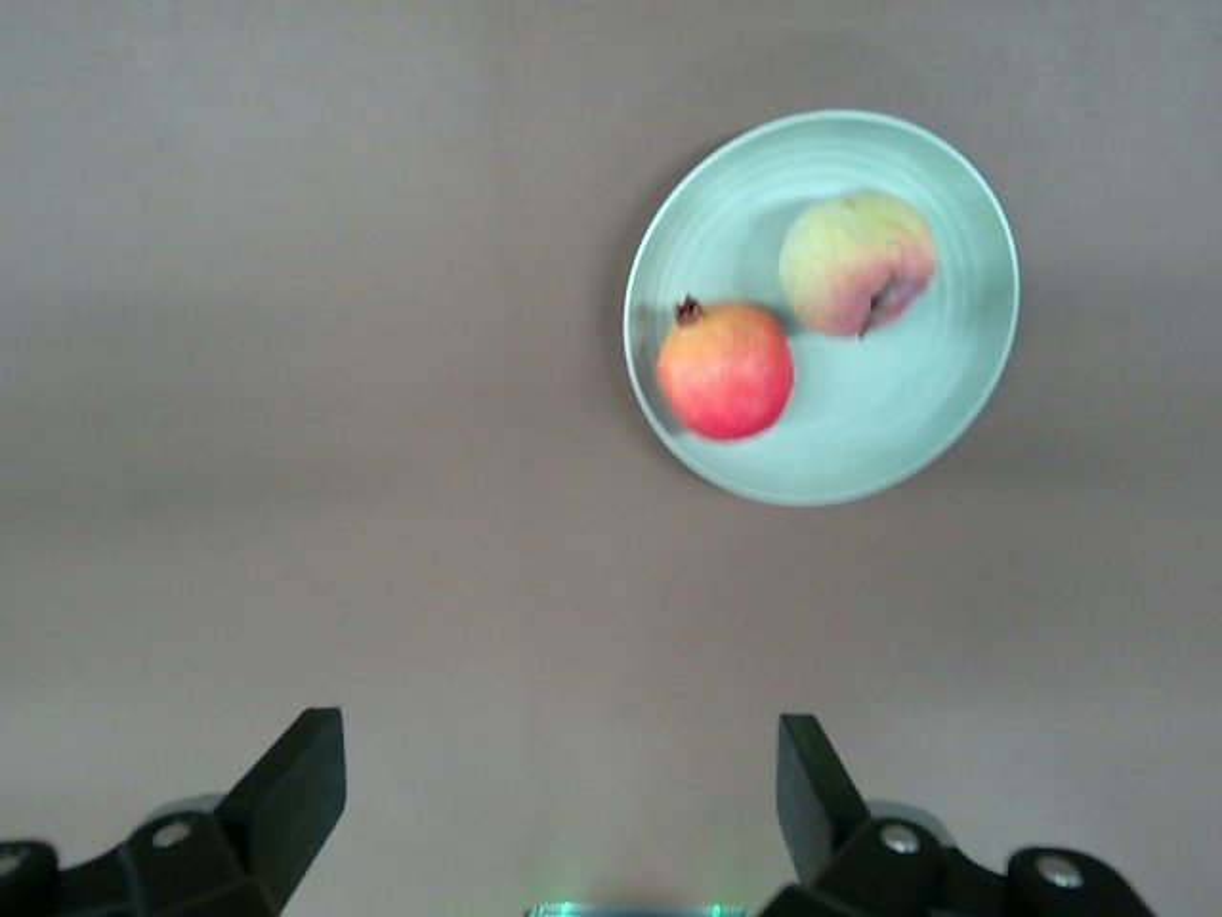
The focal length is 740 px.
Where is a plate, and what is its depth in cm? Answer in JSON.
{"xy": [900, 417], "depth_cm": 45.9}
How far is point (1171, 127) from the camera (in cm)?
40.2
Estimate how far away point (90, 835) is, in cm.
61.7
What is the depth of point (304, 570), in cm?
51.9
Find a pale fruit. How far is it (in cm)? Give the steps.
Location: (858, 264)
Edges: (785, 297), (929, 225)
Size in the image = √((929 - 785)² + (297 - 225)²) = 161 px
Physical size ≈ 7.9 cm
Depth = focal length · physical size / size in the image = 740 · 7.9 / 161 = 36.3 cm
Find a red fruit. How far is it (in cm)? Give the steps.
Location: (726, 371)
Edges: (711, 440), (739, 302)
Size in the image = √((739 - 711)² + (440 - 302)²) = 141 px
Physical size ≈ 7.7 cm
Depth = focal length · physical size / size in the image = 740 · 7.7 / 141 = 40.4 cm
